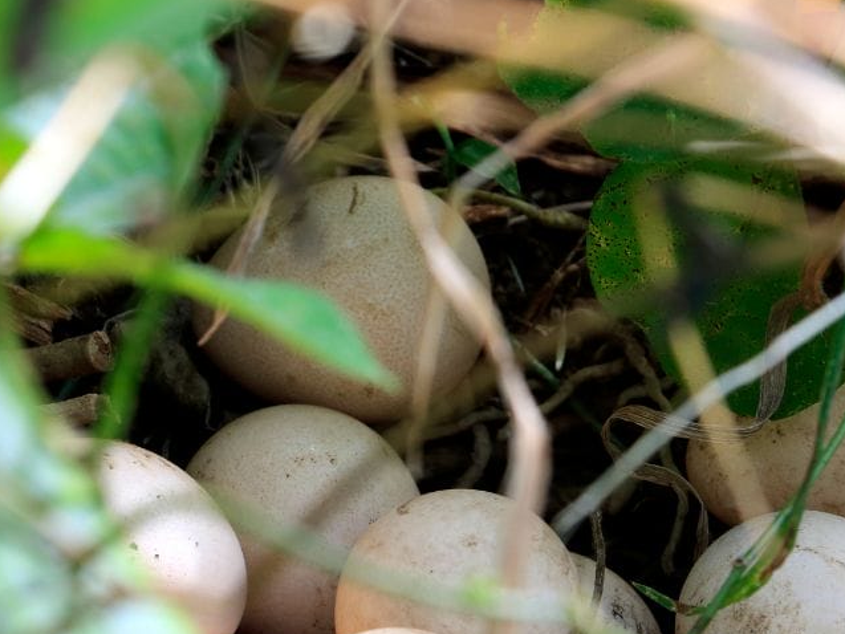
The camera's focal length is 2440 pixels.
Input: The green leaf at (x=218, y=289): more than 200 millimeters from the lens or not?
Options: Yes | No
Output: Yes
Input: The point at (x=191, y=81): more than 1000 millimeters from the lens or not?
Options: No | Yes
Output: No
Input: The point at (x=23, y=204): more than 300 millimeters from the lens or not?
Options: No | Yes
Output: Yes
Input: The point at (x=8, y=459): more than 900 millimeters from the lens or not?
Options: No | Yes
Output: No
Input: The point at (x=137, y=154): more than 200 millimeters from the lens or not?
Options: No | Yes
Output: Yes
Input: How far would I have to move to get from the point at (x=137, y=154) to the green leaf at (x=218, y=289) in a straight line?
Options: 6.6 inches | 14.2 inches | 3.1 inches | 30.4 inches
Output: 3.1 inches
